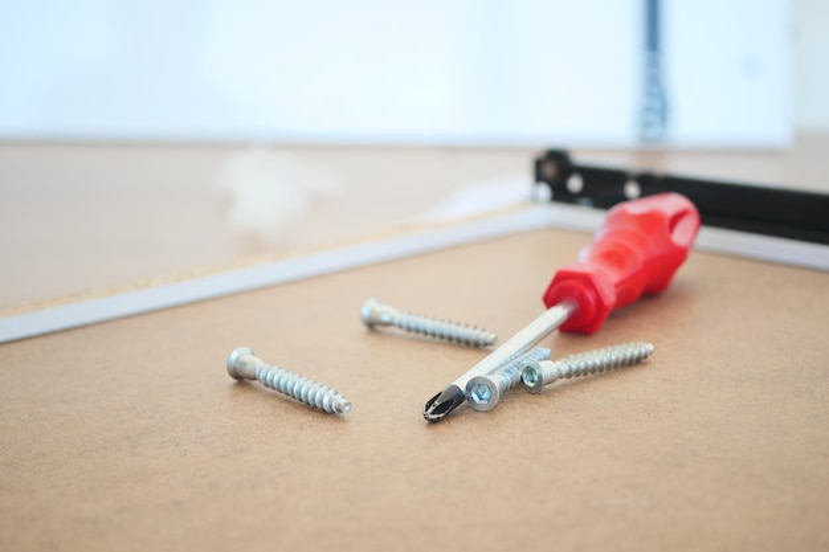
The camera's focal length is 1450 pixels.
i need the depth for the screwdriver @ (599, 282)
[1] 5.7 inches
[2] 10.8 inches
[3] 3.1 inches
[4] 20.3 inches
4
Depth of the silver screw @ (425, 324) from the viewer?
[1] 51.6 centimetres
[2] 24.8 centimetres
1
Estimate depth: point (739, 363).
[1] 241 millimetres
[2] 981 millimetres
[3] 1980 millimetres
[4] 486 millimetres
4
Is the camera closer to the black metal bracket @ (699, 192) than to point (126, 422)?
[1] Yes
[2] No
2
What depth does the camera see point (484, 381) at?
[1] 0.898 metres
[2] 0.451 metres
2
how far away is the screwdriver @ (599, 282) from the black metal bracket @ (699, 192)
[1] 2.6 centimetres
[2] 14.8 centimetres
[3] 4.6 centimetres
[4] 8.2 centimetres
2
